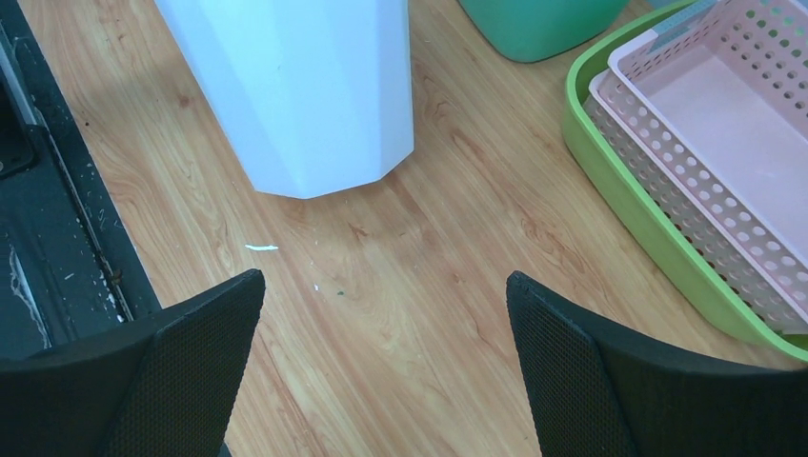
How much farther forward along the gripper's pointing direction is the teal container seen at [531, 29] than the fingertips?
37.7 cm
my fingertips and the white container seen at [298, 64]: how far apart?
18.8 cm
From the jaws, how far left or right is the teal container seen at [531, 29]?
right: 14.9 cm
